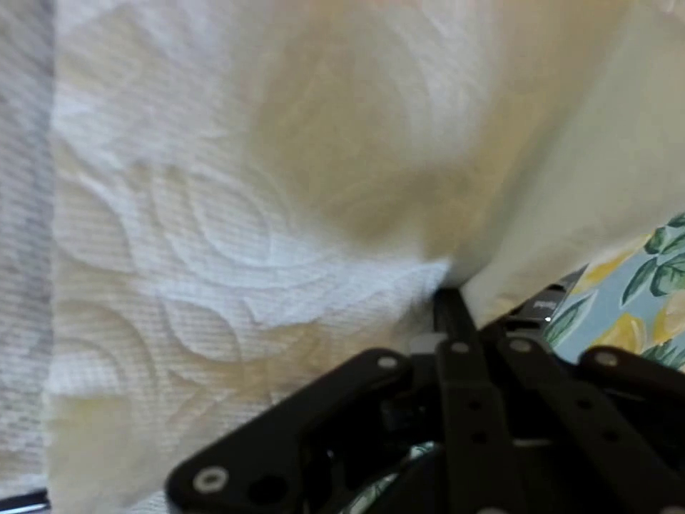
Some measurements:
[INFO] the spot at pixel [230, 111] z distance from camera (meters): 0.12
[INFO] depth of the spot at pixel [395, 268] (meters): 0.16
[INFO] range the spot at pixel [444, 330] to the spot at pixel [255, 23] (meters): 0.09
